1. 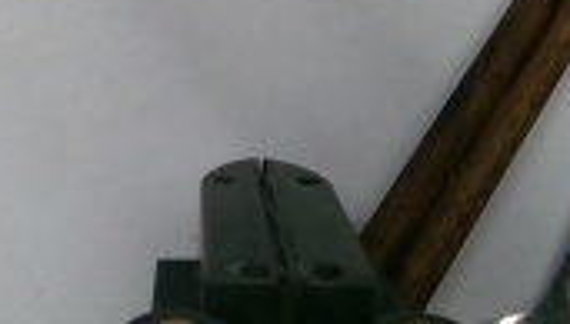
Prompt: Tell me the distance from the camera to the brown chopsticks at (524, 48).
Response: The camera is 121 millimetres from the brown chopsticks at (524, 48).

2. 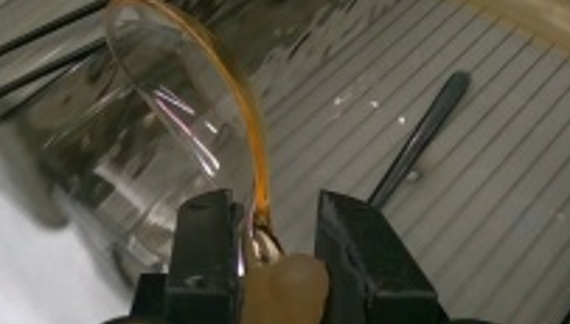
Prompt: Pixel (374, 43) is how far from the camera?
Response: 333 millimetres or so.

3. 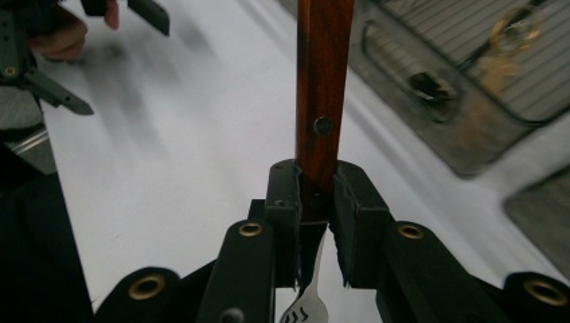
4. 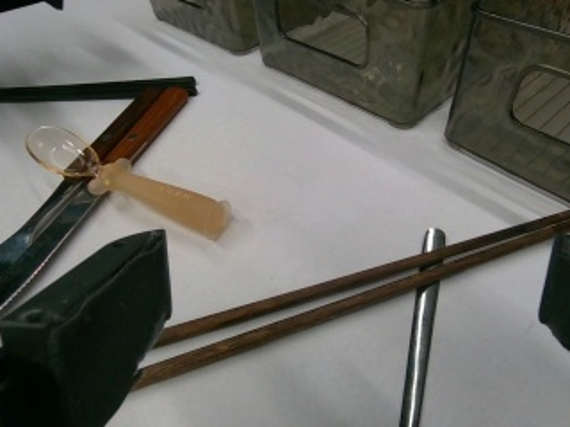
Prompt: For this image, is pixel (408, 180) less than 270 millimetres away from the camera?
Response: yes

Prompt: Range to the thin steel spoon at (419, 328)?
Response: 153 millimetres from the camera.

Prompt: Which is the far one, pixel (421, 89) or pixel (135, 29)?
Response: It would be pixel (135, 29).

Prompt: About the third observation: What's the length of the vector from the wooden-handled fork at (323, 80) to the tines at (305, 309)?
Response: Close to 71 millimetres.

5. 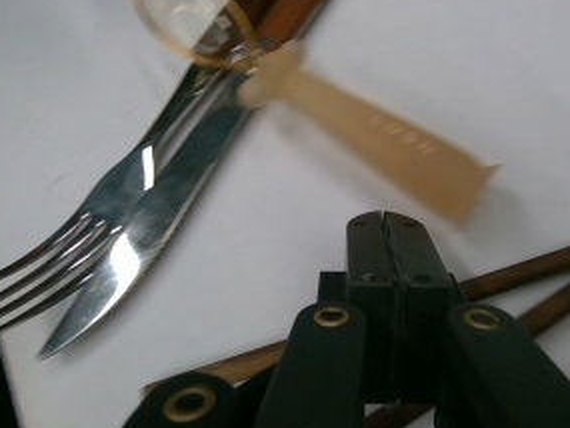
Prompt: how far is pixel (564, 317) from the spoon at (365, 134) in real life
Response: They're about 71 millimetres apart.

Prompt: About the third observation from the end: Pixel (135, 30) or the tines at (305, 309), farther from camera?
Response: The more distant is pixel (135, 30).

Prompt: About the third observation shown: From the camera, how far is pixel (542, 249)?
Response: Somewhere near 173 millimetres.

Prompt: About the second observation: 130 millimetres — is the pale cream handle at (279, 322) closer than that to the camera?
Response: yes

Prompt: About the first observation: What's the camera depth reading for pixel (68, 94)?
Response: Its depth is about 112 millimetres.

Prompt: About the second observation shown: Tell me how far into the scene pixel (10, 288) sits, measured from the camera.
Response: About 243 millimetres from the camera.

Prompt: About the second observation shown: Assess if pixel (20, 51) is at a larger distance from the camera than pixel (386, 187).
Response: yes

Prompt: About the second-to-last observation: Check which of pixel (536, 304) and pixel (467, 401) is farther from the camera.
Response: Pixel (536, 304) is more distant.

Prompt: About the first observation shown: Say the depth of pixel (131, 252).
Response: That's 107 millimetres.

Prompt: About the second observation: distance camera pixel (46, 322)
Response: Looks like 235 millimetres.

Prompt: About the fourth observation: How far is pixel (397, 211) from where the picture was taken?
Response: 196 millimetres, roughly.

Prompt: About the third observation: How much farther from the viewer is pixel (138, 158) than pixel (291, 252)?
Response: My estimate is 178 millimetres.

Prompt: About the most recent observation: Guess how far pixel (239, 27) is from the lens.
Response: About 155 millimetres from the camera.

